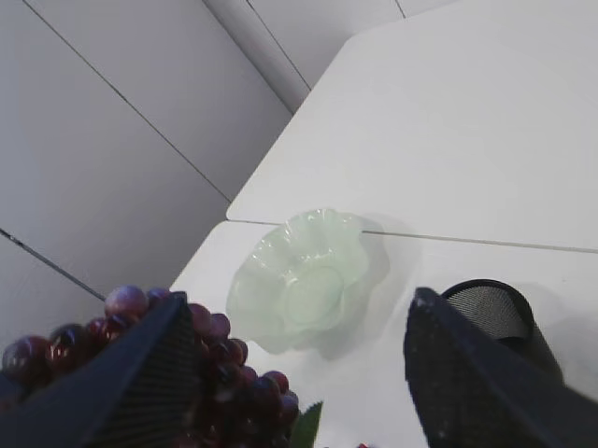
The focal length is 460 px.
1. What's the camera depth reading for the surface at (404, 261), in centimeters?
I'd say 57.8cm.
2. At what distance from the camera does the surface at (29, 74) appear, in centimeters?
Approximately 101.8cm.
3. Work out how far the surface at (135, 276) is from the camera's viewpoint. Give it in centimeters.
120.7cm.
4. Less than 50cm between the lens and the surface at (211, 100)? Return a boolean.
false
5. Camera distance of the surface at (85, 49), in centimeters?
Roughly 109.4cm.
6. What's the straight distance from the surface at (78, 20) over to the surface at (85, 49), in centimeters?
My estimate is 6.7cm.
7. Tell me how far into the scene the surface at (178, 97) sits, measured from the camera. Give it in centimeters.
I'd estimate 127.5cm.
